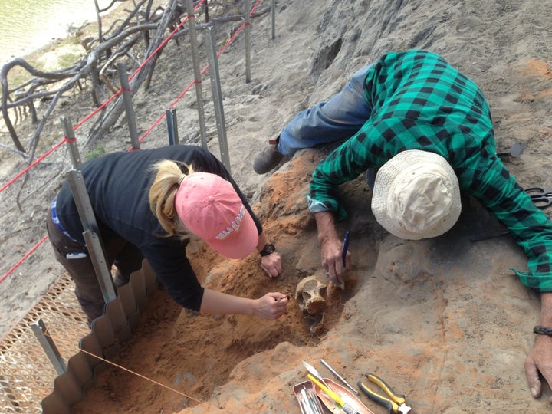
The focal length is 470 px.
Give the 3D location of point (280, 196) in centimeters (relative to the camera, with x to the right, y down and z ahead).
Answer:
(3, -7, 306)

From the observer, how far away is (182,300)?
2088mm

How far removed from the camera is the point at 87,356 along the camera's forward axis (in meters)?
2.50

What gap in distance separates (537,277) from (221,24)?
7.69 meters

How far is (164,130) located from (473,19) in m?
4.00

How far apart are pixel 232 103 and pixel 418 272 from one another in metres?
4.36

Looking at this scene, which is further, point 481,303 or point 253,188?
point 253,188

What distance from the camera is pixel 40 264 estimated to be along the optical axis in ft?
16.6

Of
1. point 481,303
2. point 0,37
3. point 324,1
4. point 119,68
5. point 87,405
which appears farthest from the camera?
point 0,37

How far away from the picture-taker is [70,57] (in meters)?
10.7

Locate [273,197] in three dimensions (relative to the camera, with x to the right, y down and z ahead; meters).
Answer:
(-0.02, -0.06, 3.11)

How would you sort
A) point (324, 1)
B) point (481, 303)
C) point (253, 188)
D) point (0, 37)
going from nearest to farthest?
point (481, 303) → point (253, 188) → point (324, 1) → point (0, 37)

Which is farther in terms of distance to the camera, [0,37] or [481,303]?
[0,37]

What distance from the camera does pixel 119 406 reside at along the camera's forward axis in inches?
96.3

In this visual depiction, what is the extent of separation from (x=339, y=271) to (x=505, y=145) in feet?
3.86

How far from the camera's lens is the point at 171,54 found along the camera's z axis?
8.47 meters

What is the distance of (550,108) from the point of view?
2766 mm

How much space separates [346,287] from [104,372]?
1.42 meters

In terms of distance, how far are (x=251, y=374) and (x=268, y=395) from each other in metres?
0.30

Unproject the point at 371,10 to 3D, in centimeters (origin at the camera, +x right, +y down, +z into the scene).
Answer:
(94, -193, 462)

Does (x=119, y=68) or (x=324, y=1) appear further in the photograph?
(x=324, y=1)

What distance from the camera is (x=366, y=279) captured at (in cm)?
245

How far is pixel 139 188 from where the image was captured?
78.5 inches
